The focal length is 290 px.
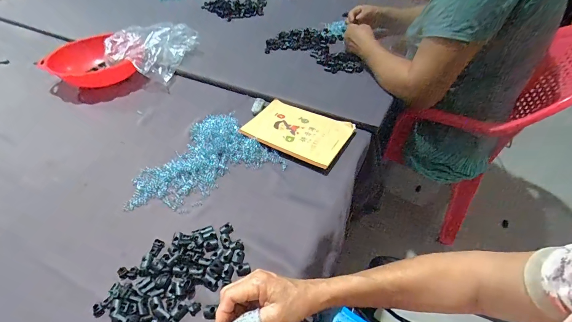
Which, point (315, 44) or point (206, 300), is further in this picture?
point (315, 44)

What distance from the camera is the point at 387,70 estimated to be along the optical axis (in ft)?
2.457

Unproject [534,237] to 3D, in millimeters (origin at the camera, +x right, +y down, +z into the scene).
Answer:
(1184, 362, 1363)

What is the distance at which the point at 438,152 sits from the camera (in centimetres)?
75.7

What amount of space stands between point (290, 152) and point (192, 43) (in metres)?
0.575

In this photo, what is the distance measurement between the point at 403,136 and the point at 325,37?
427 mm

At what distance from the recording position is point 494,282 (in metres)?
0.335

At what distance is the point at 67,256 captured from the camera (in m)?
0.446

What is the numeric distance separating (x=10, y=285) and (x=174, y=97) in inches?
21.74

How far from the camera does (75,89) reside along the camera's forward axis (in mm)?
807

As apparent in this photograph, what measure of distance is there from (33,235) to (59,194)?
0.260 ft

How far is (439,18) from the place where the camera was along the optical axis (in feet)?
1.880

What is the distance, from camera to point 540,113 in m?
0.586

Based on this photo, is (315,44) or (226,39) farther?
(226,39)

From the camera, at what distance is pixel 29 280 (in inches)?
16.63

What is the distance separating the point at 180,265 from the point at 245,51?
3.372 ft

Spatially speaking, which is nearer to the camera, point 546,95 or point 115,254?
point 115,254

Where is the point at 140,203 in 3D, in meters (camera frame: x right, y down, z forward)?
(-0.258, 0.075, 0.507)

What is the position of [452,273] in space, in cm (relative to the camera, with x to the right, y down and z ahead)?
(20.7, 14.0, 35.7)

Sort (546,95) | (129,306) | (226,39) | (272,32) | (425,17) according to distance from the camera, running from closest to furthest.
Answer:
(129,306), (425,17), (546,95), (272,32), (226,39)

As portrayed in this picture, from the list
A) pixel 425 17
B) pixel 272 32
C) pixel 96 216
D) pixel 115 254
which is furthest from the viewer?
pixel 272 32

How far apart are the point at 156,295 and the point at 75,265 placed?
0.156 m

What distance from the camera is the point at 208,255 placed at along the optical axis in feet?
1.399
